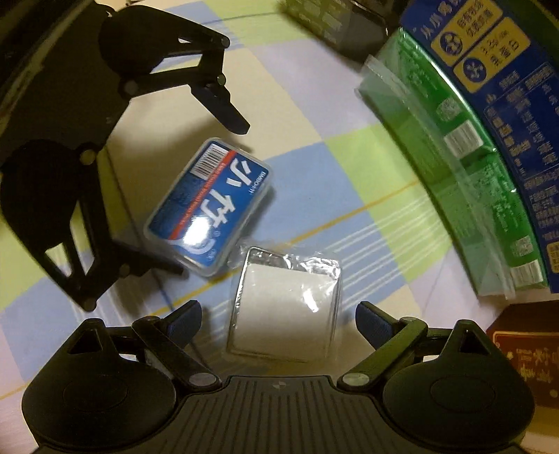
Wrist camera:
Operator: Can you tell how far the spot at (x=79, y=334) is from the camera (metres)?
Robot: About 0.064 metres.
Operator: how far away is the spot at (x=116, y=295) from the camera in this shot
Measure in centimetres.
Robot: About 15.5 centimetres.
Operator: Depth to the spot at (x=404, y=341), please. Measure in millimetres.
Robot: About 74 millimetres.
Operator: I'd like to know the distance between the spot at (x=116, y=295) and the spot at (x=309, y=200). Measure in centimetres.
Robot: About 16.1 centimetres.
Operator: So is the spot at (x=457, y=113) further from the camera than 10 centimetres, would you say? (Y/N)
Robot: Y.
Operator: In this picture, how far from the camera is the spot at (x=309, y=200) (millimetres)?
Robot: About 200 millimetres.
